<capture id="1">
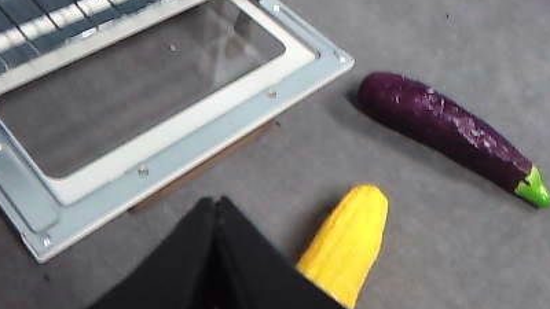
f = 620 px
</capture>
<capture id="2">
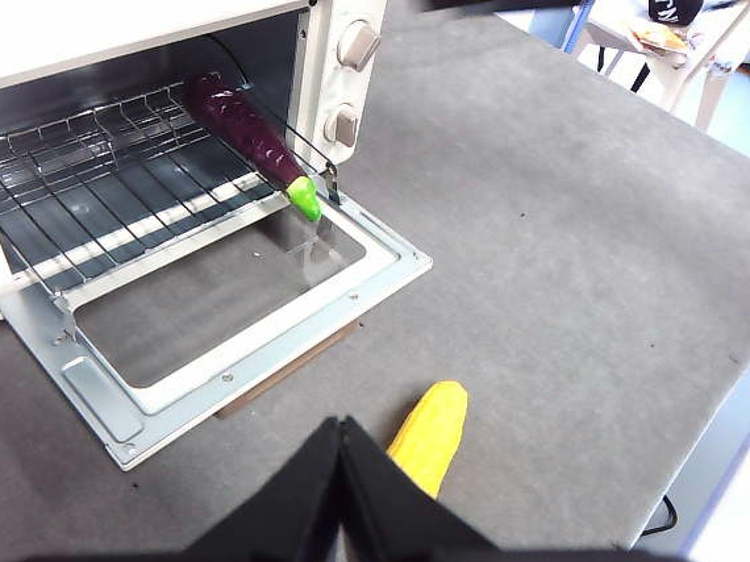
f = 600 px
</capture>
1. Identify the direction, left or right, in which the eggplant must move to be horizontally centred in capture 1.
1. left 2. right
1. left
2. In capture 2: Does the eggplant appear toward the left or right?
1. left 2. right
1. left
